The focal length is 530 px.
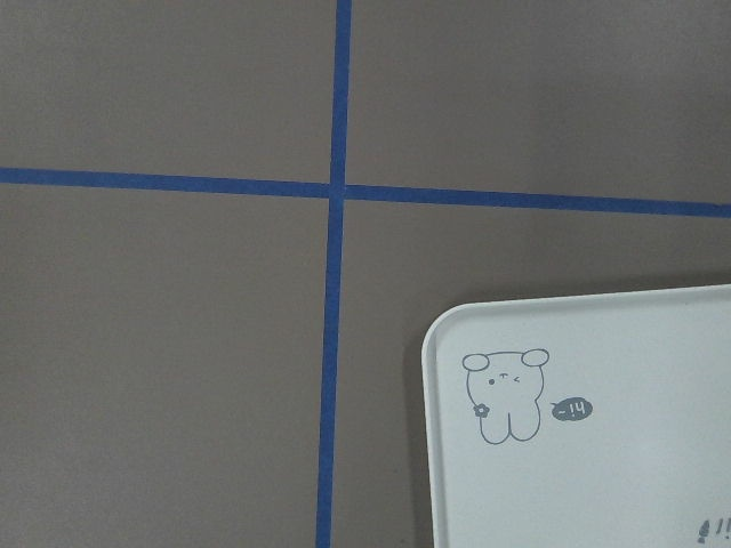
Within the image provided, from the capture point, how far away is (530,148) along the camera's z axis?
0.362 meters

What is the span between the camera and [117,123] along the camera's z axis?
0.345m

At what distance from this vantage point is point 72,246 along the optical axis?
1.130 ft

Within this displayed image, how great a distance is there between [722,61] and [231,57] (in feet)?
1.111

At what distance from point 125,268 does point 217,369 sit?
0.089 m

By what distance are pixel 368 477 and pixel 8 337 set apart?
0.253 meters

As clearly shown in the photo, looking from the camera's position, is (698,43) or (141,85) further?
(698,43)

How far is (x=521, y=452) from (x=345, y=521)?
0.128 meters

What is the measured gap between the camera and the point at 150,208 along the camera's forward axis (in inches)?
13.66

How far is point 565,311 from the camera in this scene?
36.2 centimetres

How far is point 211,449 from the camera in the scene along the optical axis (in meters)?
0.352

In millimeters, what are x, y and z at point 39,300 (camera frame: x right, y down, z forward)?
(-212, 15, 344)

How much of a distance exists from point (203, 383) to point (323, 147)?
175 millimetres

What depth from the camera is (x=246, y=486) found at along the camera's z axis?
0.354 m

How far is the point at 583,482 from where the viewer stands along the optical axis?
0.365 m

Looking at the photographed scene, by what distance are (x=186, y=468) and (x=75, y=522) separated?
3.14 inches

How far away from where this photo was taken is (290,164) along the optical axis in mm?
352

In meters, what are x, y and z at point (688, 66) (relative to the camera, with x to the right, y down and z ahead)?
(0.224, -0.147, 0.368)

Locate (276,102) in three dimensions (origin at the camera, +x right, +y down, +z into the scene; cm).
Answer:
(-5.9, -11.6, 35.1)
